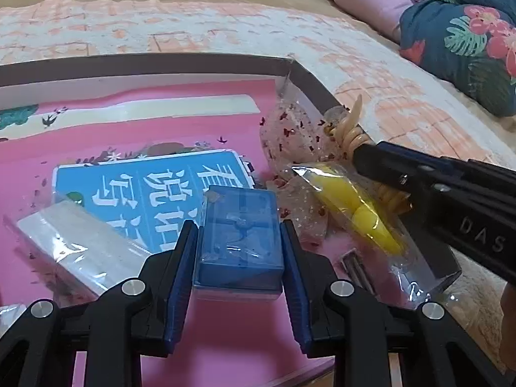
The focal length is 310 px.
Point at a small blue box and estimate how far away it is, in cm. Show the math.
Pixel: (240, 256)
Edges: (198, 239), (281, 248)
Size in the image = √((281 - 198)² + (248 - 239)²) = 83 px
Physical size ≈ 2.9 cm
Depth = focal length × physical size / size in the image = 310 × 2.9 / 83 = 10.8 cm
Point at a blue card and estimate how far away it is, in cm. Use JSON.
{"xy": [146, 199], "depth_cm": 16.7}
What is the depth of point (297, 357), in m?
0.121
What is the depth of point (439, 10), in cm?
52.4
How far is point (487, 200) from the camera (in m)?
0.084
